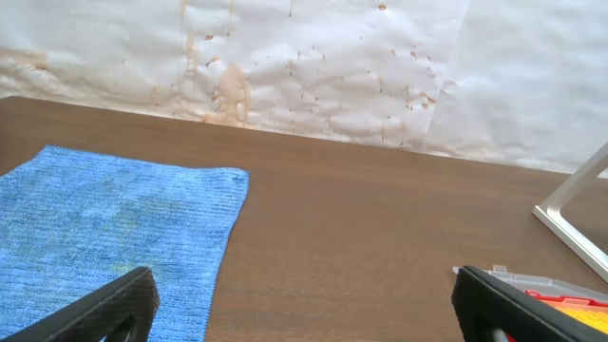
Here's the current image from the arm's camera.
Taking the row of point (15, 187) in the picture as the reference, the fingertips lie below it.
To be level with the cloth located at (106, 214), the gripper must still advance 0.21 metres.
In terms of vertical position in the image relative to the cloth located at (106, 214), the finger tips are further down.
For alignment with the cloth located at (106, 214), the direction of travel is left.
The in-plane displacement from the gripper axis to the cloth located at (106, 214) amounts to 0.23 metres to the left and 0.13 metres down.
